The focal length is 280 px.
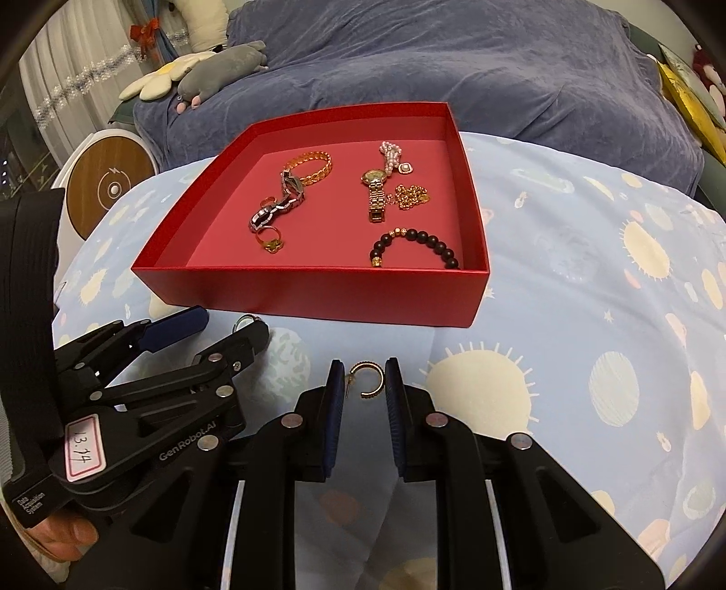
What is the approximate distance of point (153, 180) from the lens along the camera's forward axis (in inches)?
15.83

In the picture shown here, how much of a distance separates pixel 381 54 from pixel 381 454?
3.467 ft

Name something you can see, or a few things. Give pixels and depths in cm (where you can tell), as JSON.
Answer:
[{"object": "red box", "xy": [317, 290], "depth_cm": 14.4}, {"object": "pale blue cloth", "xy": [590, 272], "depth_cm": 15.3}, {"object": "gold hoop earring", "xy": [369, 380]}, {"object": "ring", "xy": [244, 318]}]

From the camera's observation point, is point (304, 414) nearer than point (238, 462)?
No

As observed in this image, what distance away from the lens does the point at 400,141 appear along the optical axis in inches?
11.20

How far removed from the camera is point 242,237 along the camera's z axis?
22.8 centimetres

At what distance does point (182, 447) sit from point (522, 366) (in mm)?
162

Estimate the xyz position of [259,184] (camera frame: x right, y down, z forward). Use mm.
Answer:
(-114, -121, 276)

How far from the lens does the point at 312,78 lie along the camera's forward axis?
647mm

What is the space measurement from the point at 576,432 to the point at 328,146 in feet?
1.172

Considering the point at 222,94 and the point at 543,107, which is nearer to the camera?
the point at 543,107

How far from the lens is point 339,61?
2.389 feet

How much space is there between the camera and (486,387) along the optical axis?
13.0 centimetres

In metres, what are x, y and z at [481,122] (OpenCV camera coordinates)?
(0.306, -0.447, 0.577)

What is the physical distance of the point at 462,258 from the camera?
6.91 inches

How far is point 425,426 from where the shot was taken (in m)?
0.077

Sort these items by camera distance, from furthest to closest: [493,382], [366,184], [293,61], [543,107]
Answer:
[293,61]
[543,107]
[366,184]
[493,382]

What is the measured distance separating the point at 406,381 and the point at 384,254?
89 millimetres
